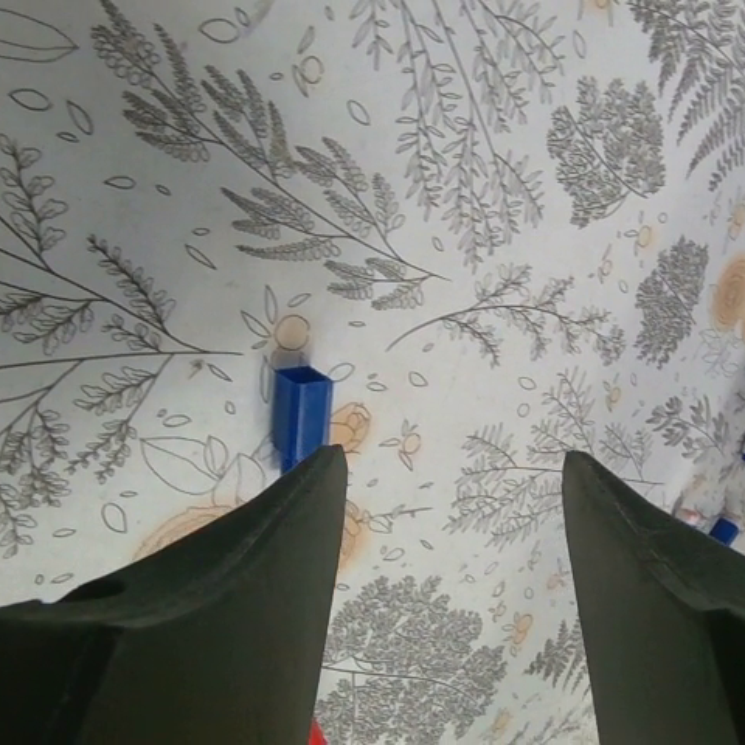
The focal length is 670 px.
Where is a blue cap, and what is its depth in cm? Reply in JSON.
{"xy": [301, 396], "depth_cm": 17.8}
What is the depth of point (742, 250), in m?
0.344
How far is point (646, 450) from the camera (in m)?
0.345
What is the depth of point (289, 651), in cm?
10.0
